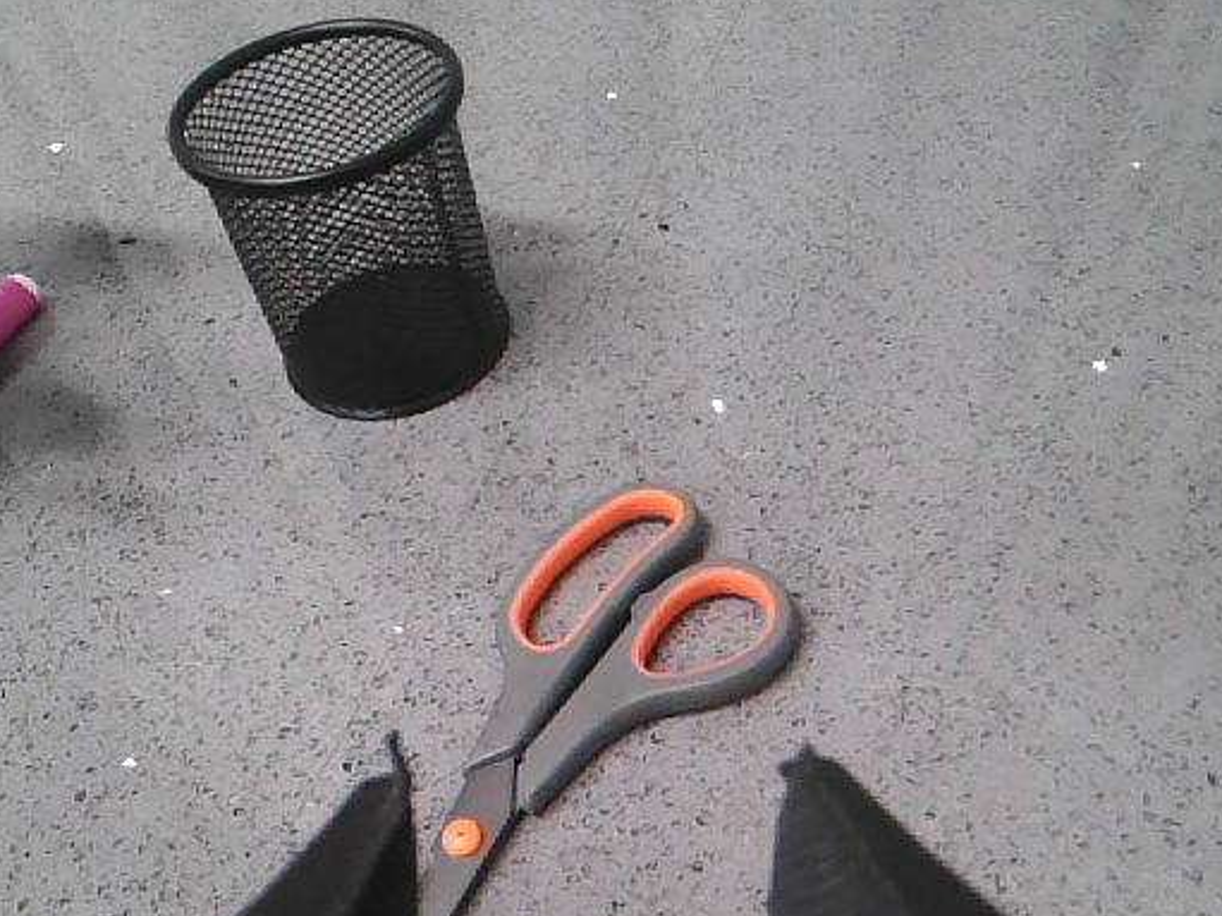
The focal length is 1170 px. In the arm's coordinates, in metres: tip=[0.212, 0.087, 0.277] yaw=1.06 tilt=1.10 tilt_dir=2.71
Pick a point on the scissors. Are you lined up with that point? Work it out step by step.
Scissors: pixel (618, 613)
Where the gripper would land, going straight down: below the image
Offset right in the image ≈ -0.017 m
Offset up in the image ≈ 0.147 m
Image right, in the arm's axes = (cos(yaw), sin(yaw)) = (cos(1.06), sin(1.06)) = (0.489, 0.872)
Image up, in the arm's axes = (-sin(yaw), cos(yaw)) = (-0.872, 0.489)
Move = offset right × image right + offset up × image up = -0.017 × (0.489, 0.872) + 0.147 × (-0.872, 0.489) = (-0.136, 0.057) m
Goal = tip + move = (0.212, 0.087) + (-0.136, 0.057) = (0.076, 0.144) m
Length of the move = √((-0.136)² + 0.057²) = 0.147 m
Lined up (within 0.02 m)? 0.147 ≥ 0.02, so no
